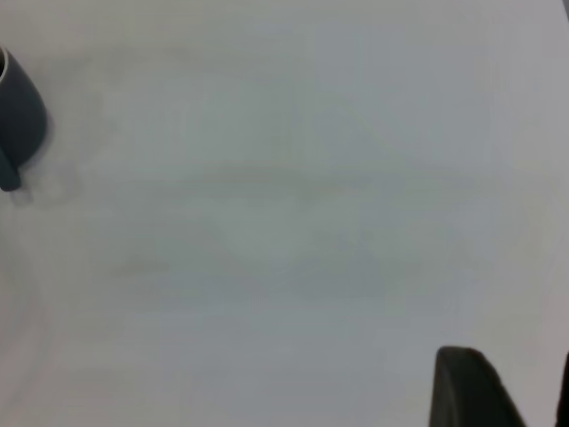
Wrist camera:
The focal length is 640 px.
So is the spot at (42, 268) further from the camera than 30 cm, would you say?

yep

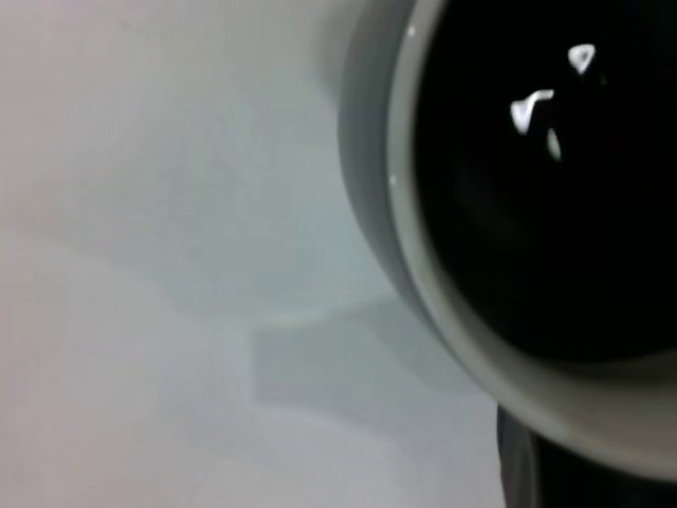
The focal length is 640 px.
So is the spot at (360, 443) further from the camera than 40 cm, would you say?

nope

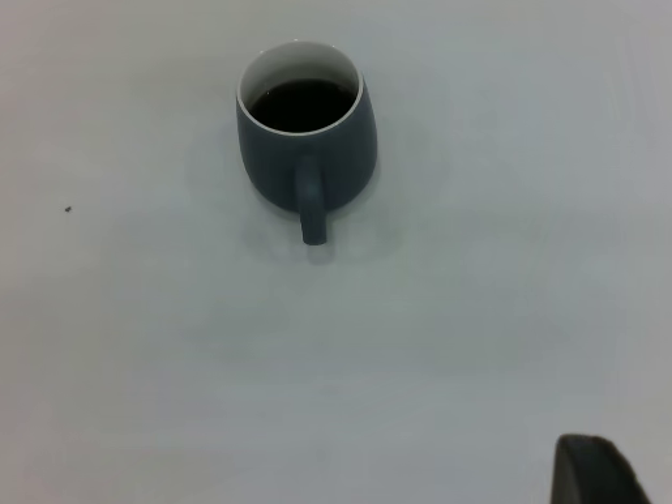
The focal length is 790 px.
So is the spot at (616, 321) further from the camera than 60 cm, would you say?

nope

